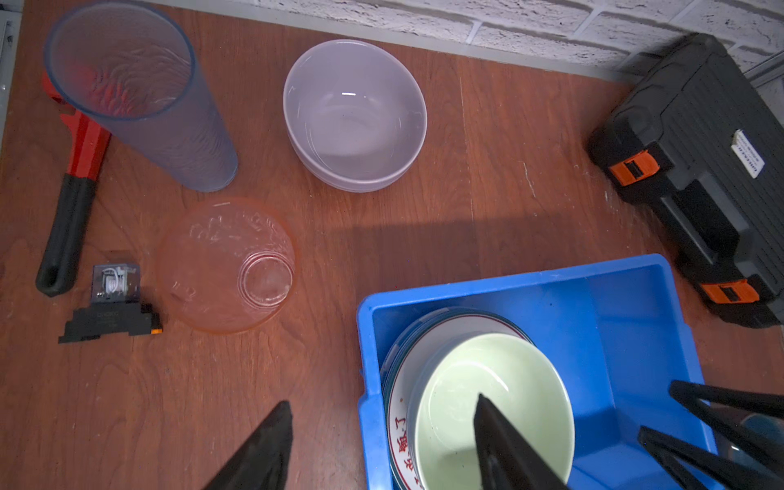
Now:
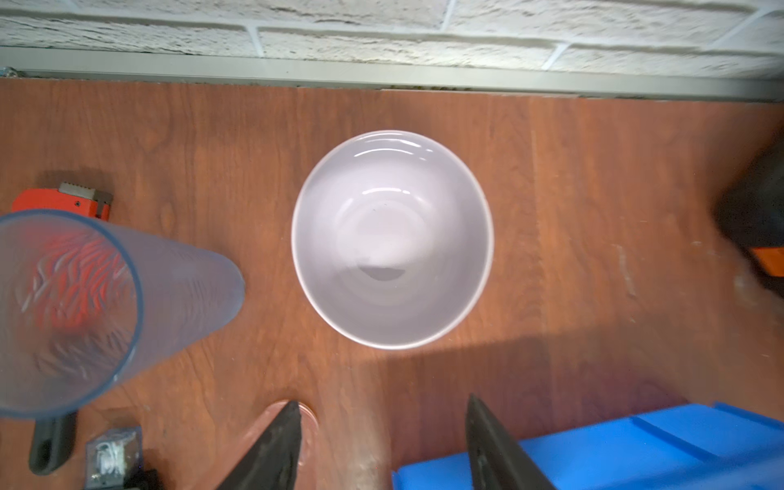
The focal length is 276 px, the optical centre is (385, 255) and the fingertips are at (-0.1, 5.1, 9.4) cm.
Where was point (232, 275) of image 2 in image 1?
[230, 147]
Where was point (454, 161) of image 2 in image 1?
[402, 68]
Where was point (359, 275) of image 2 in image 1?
[331, 160]
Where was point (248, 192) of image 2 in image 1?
[243, 94]
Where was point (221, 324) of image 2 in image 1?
[217, 187]
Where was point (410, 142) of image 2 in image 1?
[370, 51]
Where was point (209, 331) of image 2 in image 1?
[208, 185]
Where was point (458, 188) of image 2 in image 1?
[405, 91]
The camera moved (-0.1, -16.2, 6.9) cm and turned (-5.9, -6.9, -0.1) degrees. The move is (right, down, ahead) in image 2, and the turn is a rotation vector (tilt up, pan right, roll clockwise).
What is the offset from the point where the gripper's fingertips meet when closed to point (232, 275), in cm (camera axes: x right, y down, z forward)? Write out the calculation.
Same point in image 1: (230, 147)
Lens distortion: small
Without the rotation = (230, 147) rotated by (5.9, 6.9, 0.1) degrees = (266, 120)
Shift in y = 120 − 275 = -155 px
Pixels from centre = 120 − 255 = -135 px
Depth = (focal length × move down − pixels from centre × move ahead) ÷ shift = (276 × (-16.2) − (-135) × 6.9) ÷ (-155) = (-4471.2 − (-931.5)) ÷ (-155) = -3539.7 ÷ (-155) = 22.8 cm
Right of the camera = (x − centre x) × depth ÷ focal length = (232 − 385) × 22.8 ÷ 276 = -12.6 cm
Down from the camera = (y − centre y) × depth ÷ focal length = (275 − 255) × 22.8 ÷ 276 = 1.7 cm
From the fingertips = (right, down, depth) − fingertips = (-12.6, 1.7, 22.8) − (-0.1, 5.1, 9.4) = (-12.5, -3.4, 13.4) cm
Between the fingers? no
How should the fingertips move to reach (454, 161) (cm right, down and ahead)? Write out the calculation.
Same point in image 1: (402, 68)
Lens distortion: small, but non-square pixels can throw off triangulation
Depth by eye ≈ 22.6 cm
Right of the camera ≈ 5.7 cm
Down from the camera ≈ -7.2 cm
From the fingertips = (right, down, depth) − fingertips = (5.7, -7.2, 22.6) − (-0.1, 5.1, 9.4) = (5.8, -12.3, 13.2) cm
Between the fingers? no
